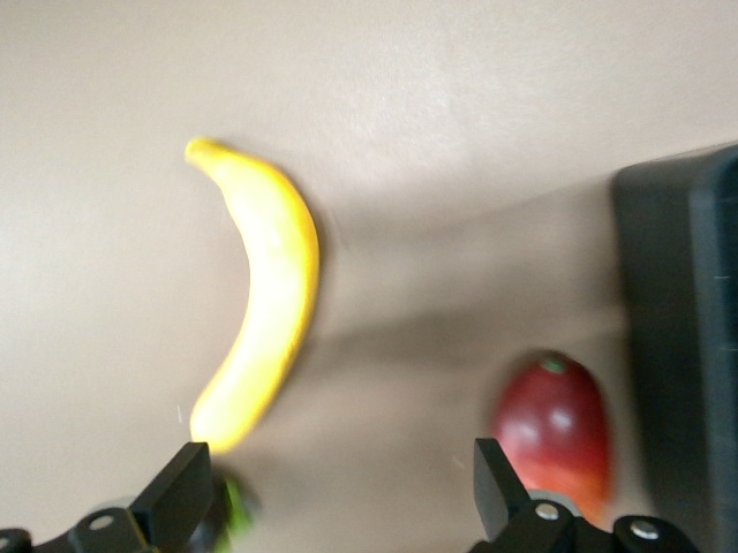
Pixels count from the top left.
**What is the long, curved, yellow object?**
A banana.

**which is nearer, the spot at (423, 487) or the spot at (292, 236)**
spot at (292, 236)

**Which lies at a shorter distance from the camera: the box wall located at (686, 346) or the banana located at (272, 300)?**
box wall

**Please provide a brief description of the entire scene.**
A yellow banana and a rounded red-and-orange object resembling a mango rest on a pale, plain surface. A dark, box-like object stands at the right, and a dark object with a green part is partly hidden behind the black gripper finger at the lower left. Two black gripper fingers extend into view from the bottom edge.

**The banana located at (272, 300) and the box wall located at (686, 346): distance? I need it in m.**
0.194

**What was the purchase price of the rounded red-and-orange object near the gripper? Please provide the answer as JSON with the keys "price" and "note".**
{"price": null, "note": "The purchase price cannot be determined from the photo."}

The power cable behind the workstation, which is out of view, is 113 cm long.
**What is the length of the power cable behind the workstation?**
113 cm.

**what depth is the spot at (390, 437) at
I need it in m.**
0.292

